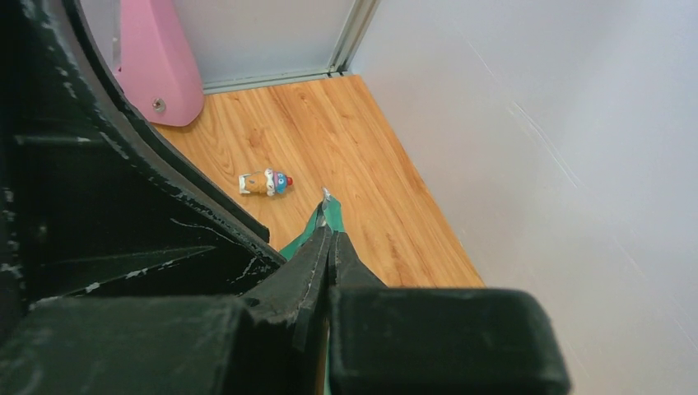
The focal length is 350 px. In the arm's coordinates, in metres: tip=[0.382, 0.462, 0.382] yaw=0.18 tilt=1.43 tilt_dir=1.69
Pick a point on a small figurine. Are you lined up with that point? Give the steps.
Small figurine: at (267, 181)
Where the gripper would land if lowered straight down: (235, 349)
Gap right in the image: about 0.008 m
Gap up in the image: about 0.226 m
Image right, in the arm's axes = (cos(yaw), sin(yaw)) = (cos(0.18), sin(0.18)) = (0.984, 0.179)
Image up, in the arm's axes = (-sin(yaw), cos(yaw)) = (-0.179, 0.984)
Move = gap right * image right + gap up * image up = 0.008 * (0.984, 0.179) + 0.226 * (-0.179, 0.984) = (-0.033, 0.224) m
Goal = tip + move = (0.382, 0.462) + (-0.033, 0.224) = (0.349, 0.686) m
Length of the move = sqrt((-0.033)^2 + 0.224^2) = 0.226 m
Lined up (within 0.02 m)? 0.226 >= 0.02, so no
